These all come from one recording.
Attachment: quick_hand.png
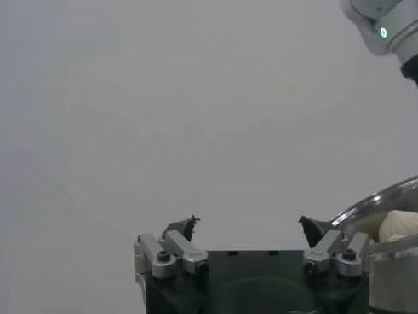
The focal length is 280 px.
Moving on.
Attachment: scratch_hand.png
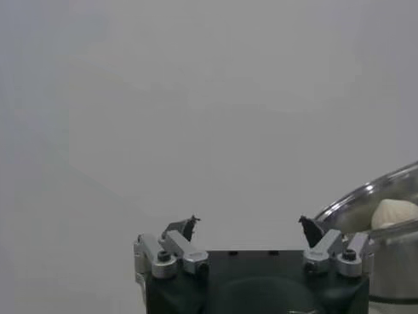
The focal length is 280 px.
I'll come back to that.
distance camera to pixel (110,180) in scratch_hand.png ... 26 inches.
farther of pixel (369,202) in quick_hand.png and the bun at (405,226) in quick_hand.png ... Pixel (369,202) in quick_hand.png.
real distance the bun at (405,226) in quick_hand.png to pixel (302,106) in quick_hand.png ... 16 inches.
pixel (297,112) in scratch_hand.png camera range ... 27 inches.
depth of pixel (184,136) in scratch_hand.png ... 27 inches.
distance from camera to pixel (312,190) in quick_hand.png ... 26 inches.
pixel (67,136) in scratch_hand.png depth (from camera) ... 27 inches.
